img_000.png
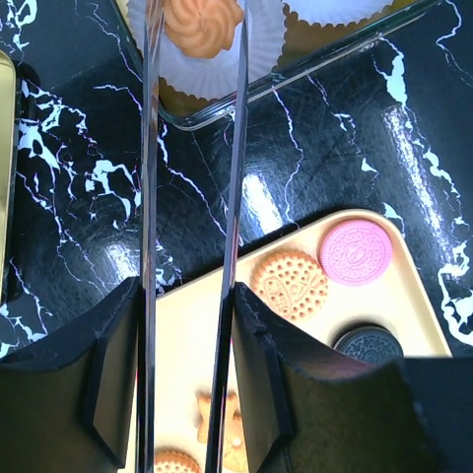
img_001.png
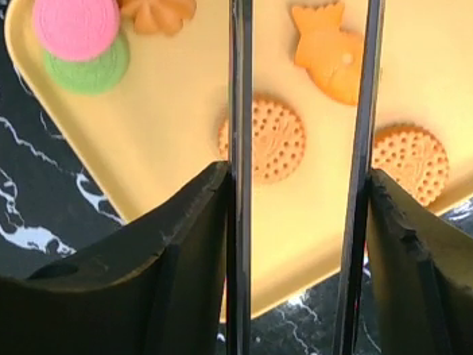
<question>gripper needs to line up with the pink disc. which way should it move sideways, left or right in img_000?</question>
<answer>Right.</answer>
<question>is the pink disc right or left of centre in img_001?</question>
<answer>Left.</answer>
